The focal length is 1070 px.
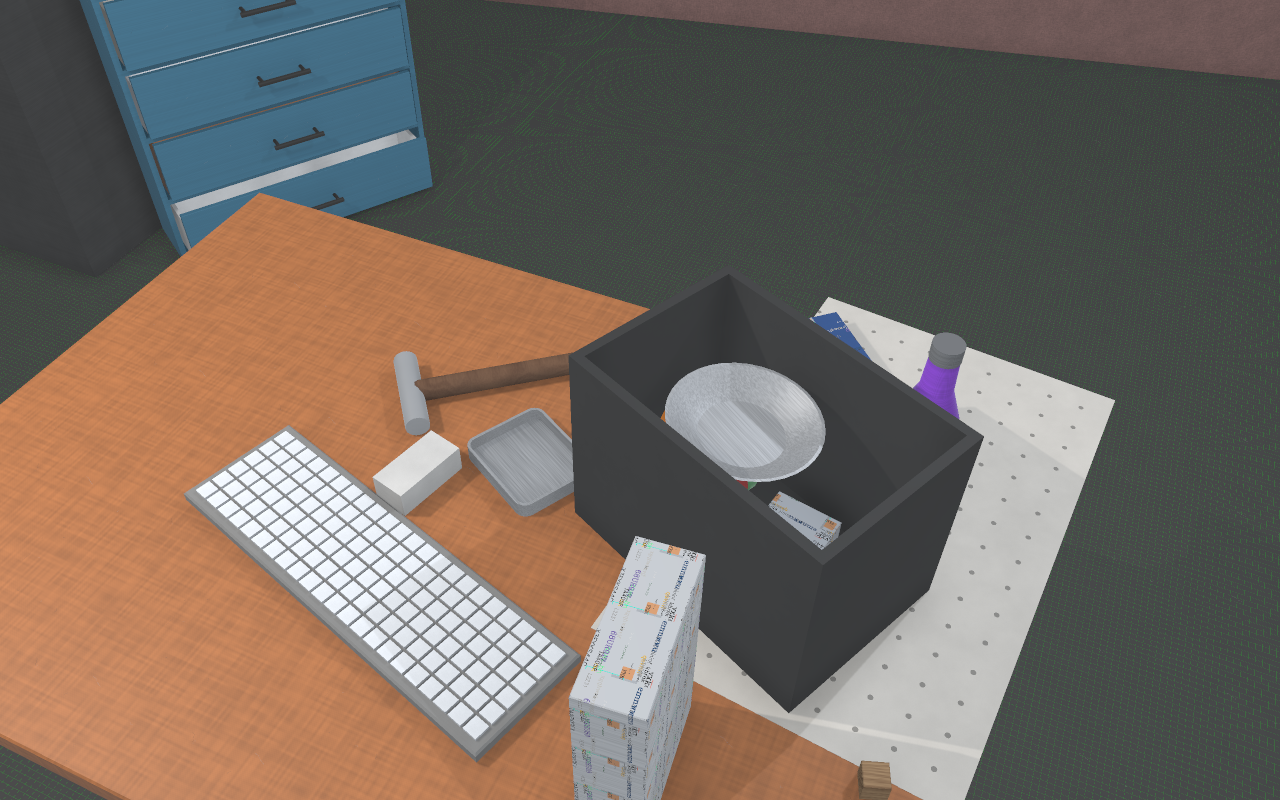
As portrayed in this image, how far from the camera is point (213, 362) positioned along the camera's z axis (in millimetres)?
1254

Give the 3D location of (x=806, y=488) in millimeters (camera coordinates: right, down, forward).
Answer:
(172, 91, 1105)

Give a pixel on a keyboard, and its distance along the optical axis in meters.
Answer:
(386, 589), 1.014 meters

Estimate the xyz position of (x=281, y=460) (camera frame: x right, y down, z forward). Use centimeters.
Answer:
(-37.6, 6.4, 112.6)

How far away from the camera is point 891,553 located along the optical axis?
893 millimetres

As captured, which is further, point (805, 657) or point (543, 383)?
point (543, 383)

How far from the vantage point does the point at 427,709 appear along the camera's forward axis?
930 millimetres

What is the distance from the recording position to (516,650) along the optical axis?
3.193 feet

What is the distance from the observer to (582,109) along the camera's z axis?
2.923m

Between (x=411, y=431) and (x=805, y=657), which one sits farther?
(x=411, y=431)

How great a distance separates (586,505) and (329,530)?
25.5 cm

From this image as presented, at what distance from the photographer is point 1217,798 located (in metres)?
1.576

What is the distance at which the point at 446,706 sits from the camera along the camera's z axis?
36.59 inches

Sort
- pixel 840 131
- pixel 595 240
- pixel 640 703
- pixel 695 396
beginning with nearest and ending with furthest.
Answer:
1. pixel 640 703
2. pixel 695 396
3. pixel 595 240
4. pixel 840 131

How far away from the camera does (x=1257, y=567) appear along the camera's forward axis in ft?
6.147

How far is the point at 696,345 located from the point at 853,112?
81.76 inches

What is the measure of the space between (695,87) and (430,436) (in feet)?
6.987

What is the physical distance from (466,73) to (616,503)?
91.62 inches

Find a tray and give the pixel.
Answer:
(526,460)
